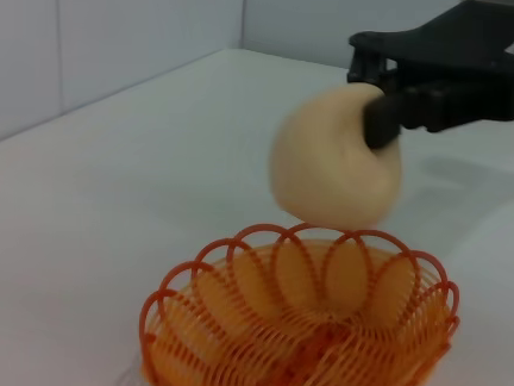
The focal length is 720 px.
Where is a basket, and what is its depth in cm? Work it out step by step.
Pixel: (299, 344)
Edge pixels: (139, 341), (451, 341)
Size in pixels = 451 - 139 = 312 px
True size ≈ 14.2 cm
Depth = focal length * true size / size in pixels = 720 * 14.2 / 312 = 32.8 cm
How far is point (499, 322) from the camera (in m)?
0.44
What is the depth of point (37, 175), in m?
0.55
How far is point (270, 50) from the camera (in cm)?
98.7
